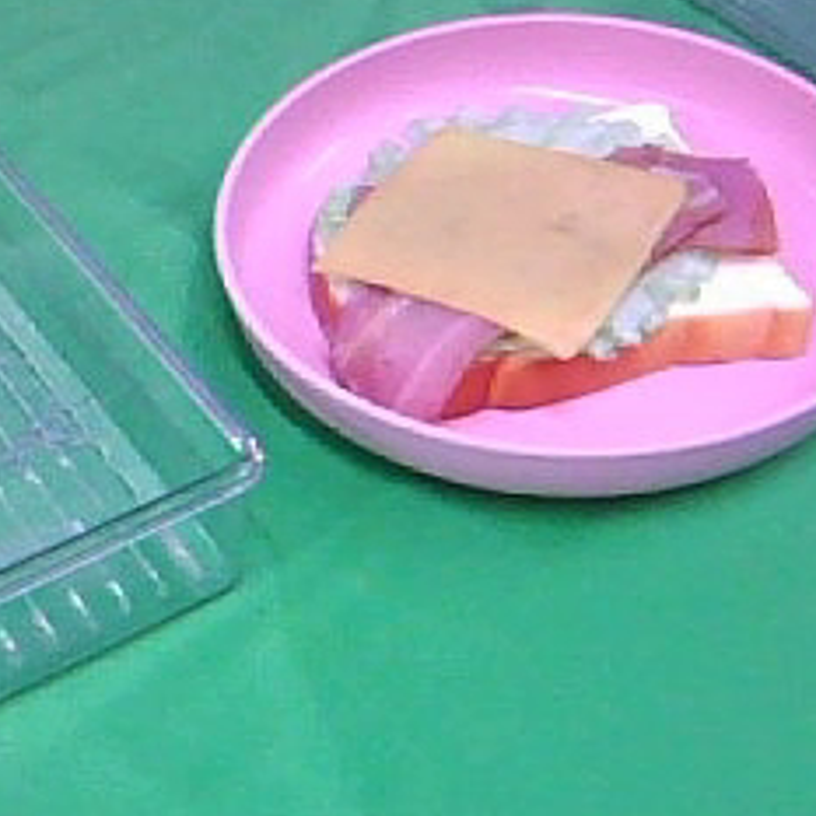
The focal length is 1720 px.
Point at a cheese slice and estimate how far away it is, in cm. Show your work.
Position in the image: (527, 239)
Endpoints: (384, 182), (635, 272)
Span in pixels = √((635 − 384)² + (272 − 182)²) = 267 px
True span ≈ 8.3 cm
Depth = focal length × true span ÷ span in pixels = 1720 × 8.3 ÷ 267 = 53.5 cm
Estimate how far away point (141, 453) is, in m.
0.501
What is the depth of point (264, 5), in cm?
65.9
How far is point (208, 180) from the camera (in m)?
0.589
